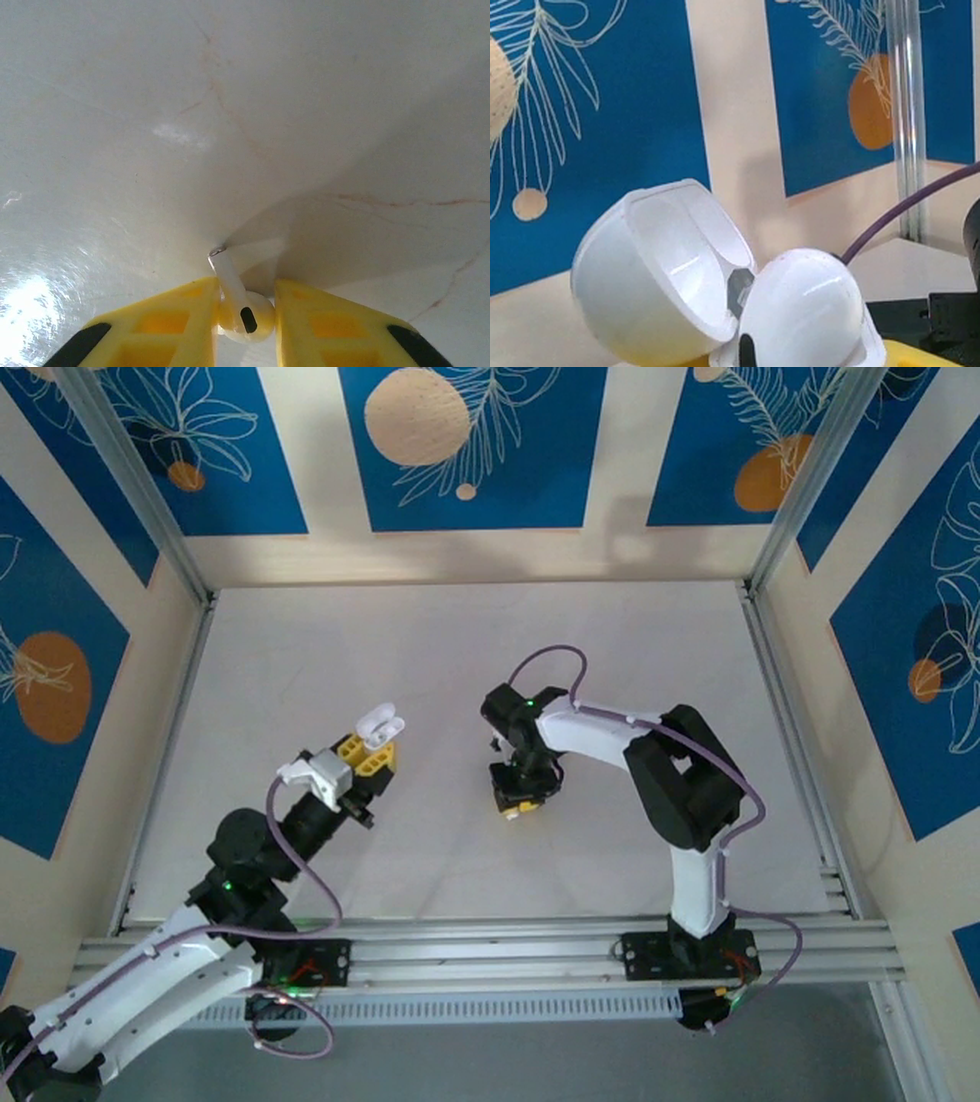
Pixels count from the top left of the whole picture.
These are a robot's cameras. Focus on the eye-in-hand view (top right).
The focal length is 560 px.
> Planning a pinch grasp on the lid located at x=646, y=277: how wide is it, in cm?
2.0 cm
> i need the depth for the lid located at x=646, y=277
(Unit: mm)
62 mm
